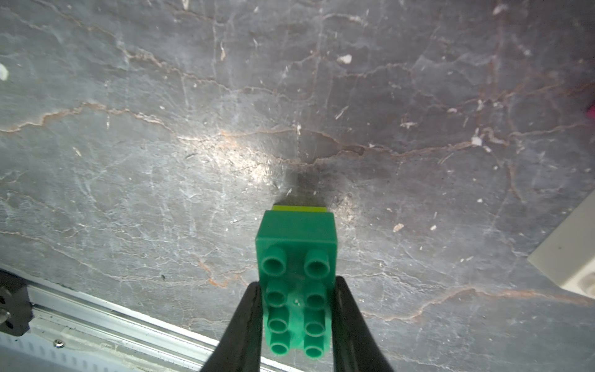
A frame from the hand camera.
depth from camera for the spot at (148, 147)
4.5 in
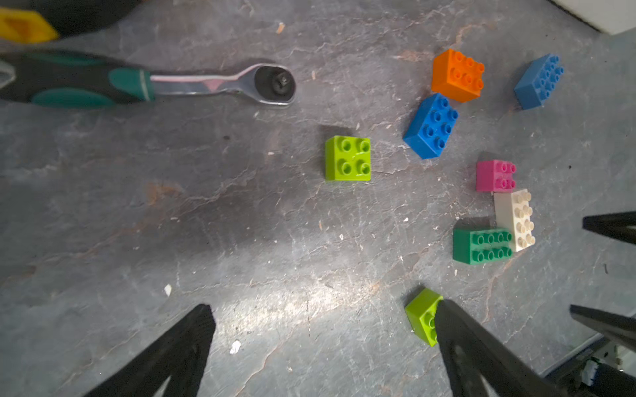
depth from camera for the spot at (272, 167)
6.6 in
